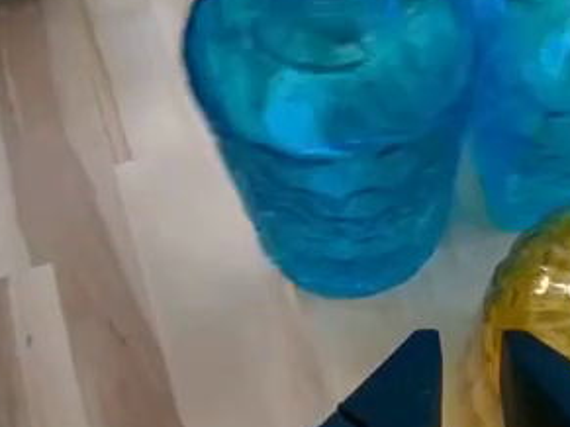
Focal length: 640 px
Question: What distance is pixel (38, 284) from the camera at? Measure in m.
Answer: 0.377 metres

Question: Give me the depth of pixel (96, 61). Measure in m.
Answer: 0.443 metres

Question: Pixel (38, 284) from pixel (429, 333), distance? Measure in m.
Answer: 0.318 metres

Question: Of pixel (408, 365) and pixel (408, 49), which one is farther from the camera?
Answer: pixel (408, 49)

Question: Depth estimate for pixel (6, 328), please. Measure in m.
Answer: 0.368 metres

